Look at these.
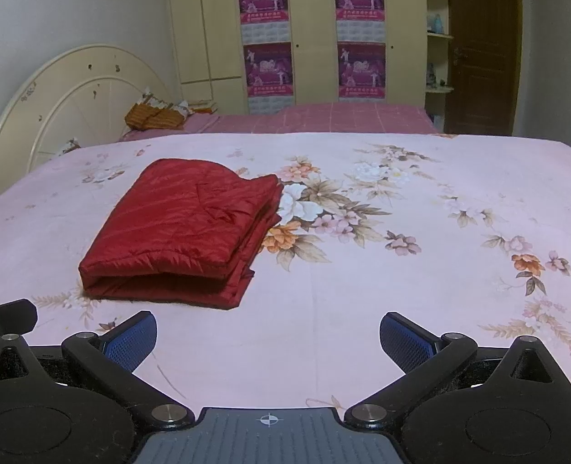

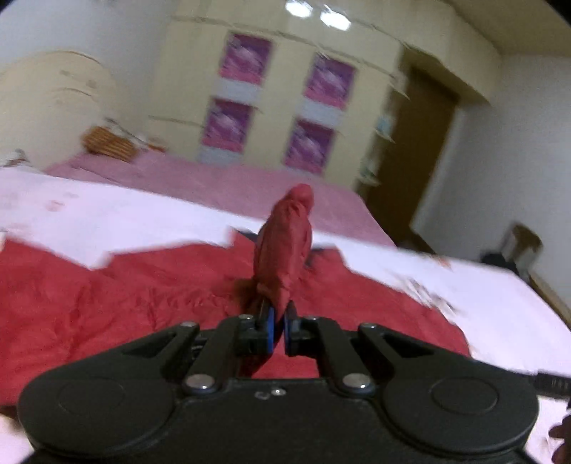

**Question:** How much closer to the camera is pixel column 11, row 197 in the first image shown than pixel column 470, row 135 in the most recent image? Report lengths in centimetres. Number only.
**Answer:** 161.4

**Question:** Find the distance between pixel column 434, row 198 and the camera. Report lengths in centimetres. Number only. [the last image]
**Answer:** 285.4

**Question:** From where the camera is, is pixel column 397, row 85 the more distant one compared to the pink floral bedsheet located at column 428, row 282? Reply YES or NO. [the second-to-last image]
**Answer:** YES

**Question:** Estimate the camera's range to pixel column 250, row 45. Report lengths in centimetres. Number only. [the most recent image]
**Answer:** 177.7

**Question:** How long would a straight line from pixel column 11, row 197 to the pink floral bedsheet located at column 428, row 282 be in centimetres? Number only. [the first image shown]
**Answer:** 99.0

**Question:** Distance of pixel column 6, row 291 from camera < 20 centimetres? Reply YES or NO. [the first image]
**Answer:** NO

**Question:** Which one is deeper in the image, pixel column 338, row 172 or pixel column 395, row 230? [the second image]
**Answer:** pixel column 395, row 230

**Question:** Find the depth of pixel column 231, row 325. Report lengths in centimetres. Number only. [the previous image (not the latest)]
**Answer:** 37.4

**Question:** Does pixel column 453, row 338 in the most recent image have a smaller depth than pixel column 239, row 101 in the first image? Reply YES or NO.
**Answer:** YES

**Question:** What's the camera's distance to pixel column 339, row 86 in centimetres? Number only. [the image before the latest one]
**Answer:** 254.7

